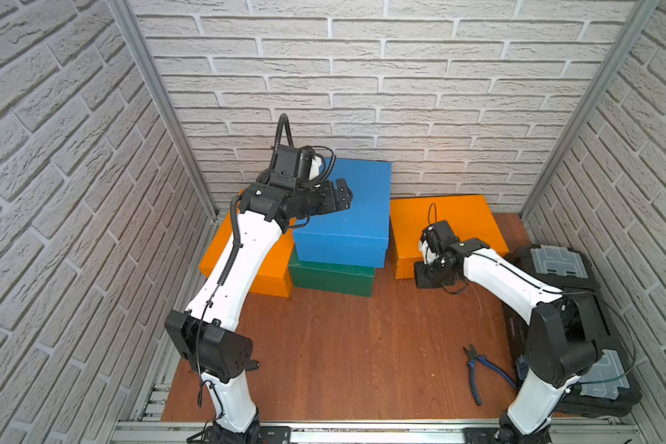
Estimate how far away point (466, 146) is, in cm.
107.2
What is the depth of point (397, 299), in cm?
100.5
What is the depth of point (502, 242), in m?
1.006
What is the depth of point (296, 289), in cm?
102.4
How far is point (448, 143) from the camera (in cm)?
106.0
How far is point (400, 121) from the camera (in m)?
0.996
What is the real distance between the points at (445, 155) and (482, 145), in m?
0.118
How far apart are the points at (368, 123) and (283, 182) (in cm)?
52.4
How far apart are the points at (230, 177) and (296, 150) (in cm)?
68.5
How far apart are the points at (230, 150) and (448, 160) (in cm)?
73.0
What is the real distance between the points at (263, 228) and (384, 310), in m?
0.568
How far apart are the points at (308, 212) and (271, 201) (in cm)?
12.8
